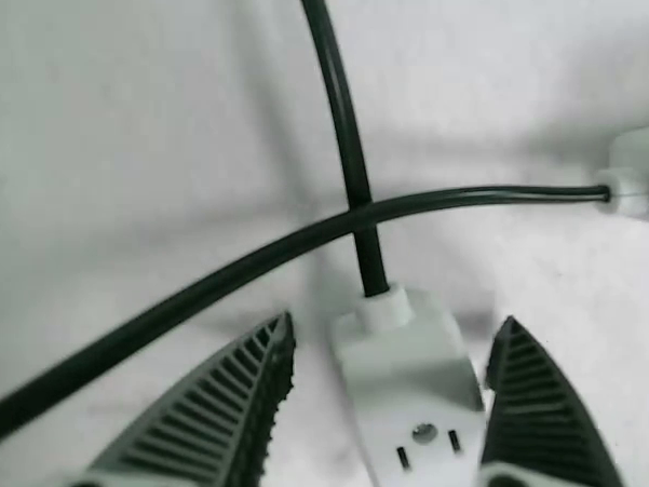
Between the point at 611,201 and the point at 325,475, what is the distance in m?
0.132

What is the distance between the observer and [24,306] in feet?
0.501

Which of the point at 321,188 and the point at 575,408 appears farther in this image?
the point at 321,188

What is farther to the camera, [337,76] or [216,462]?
[337,76]

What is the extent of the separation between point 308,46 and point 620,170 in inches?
3.80

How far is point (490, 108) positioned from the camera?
146mm

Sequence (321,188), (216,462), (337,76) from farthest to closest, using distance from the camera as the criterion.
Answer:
(321,188), (337,76), (216,462)

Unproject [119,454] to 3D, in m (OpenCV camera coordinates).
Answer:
(-0.035, 0.036, 0.083)

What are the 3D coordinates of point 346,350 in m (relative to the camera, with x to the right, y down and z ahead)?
(0.005, 0.027, 0.124)

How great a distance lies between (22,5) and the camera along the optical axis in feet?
0.417

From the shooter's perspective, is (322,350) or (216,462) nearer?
(216,462)

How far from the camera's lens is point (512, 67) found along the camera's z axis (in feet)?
0.468

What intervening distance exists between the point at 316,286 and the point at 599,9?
0.115m

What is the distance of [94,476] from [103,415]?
0.100 metres

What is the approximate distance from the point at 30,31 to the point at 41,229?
0.055 m

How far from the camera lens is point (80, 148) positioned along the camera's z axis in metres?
0.140

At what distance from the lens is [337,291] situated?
0.513ft

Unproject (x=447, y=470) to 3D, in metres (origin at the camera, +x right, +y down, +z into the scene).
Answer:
(0.034, 0.062, 0.134)

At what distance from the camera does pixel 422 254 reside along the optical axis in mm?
156

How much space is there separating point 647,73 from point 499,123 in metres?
0.046

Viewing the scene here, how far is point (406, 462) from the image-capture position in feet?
0.431

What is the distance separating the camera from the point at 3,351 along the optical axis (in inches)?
6.17

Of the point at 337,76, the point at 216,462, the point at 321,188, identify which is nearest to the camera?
the point at 216,462
